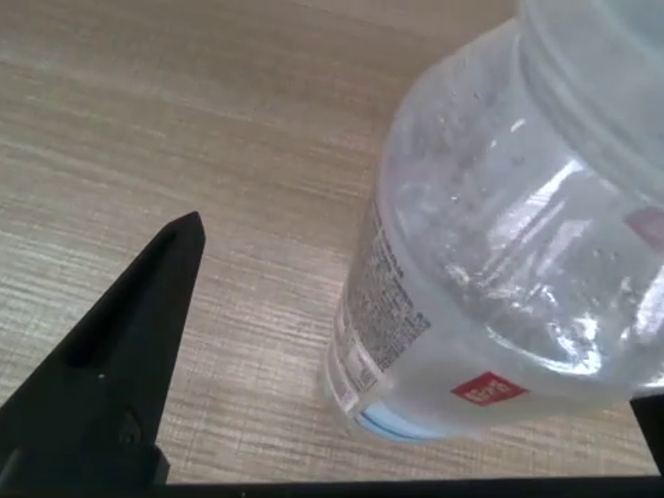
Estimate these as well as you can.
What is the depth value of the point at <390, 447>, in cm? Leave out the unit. 20.2
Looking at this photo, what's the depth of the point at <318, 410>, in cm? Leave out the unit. 20.0
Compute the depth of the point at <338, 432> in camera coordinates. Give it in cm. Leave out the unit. 20.0
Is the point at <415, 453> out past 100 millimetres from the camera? yes
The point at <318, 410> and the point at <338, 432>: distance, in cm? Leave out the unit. 1.3
